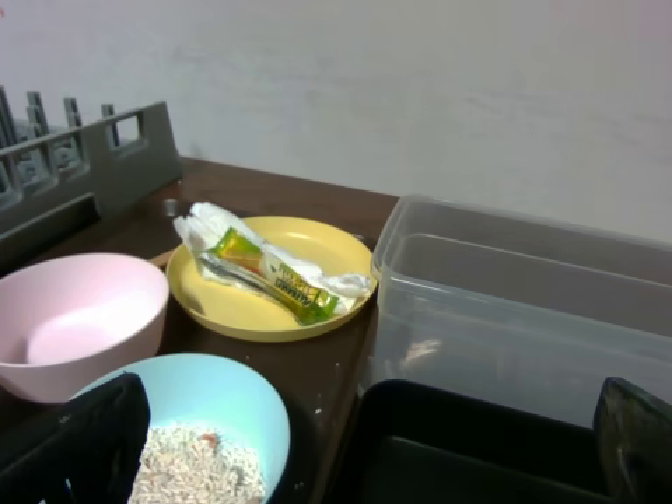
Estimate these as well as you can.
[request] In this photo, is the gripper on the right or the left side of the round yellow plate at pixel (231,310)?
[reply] right
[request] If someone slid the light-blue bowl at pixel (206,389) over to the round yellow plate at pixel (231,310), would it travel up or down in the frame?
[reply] up
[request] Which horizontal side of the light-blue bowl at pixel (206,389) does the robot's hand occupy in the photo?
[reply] right
